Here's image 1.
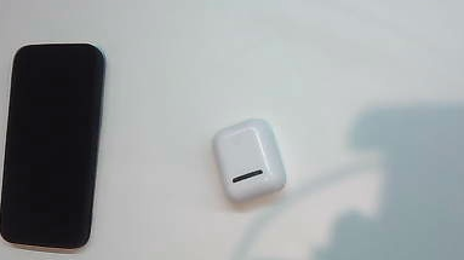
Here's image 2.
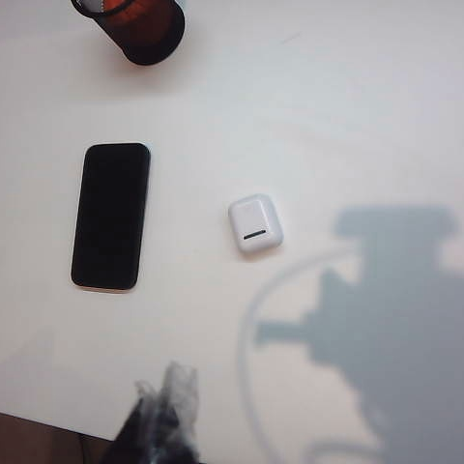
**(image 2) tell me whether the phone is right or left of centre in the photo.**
left

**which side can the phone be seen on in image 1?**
left

